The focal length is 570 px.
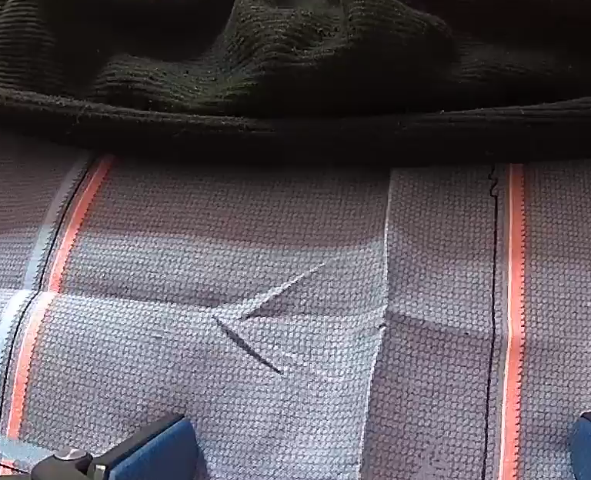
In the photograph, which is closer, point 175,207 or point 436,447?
point 436,447

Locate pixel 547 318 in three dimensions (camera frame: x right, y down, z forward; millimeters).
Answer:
(73, 22, 156)

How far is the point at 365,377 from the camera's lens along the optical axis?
154 millimetres

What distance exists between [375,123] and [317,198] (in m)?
0.031

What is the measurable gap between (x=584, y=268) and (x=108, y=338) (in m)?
0.149

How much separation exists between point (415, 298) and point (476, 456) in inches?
1.93

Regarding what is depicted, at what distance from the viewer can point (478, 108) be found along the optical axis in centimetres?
17.8

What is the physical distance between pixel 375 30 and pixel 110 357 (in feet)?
0.419

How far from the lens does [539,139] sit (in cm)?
17.1

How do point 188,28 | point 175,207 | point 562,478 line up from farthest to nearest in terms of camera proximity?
point 188,28
point 175,207
point 562,478

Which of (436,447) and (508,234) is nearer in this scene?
(436,447)

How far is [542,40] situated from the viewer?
18.3 centimetres

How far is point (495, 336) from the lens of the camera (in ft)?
0.511

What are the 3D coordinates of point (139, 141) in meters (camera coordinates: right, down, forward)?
(-0.055, -0.035, 0.194)

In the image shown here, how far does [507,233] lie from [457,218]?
0.054ft

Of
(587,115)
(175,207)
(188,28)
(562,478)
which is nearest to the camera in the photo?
(562,478)

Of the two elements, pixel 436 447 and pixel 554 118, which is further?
pixel 554 118

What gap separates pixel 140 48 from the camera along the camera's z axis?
226mm

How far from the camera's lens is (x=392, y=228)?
17.7cm

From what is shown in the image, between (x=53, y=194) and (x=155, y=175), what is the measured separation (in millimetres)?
42

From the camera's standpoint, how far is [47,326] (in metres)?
0.174

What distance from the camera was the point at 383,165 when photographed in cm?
18.9

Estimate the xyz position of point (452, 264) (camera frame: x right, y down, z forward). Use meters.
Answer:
(0.047, 0.007, 0.168)
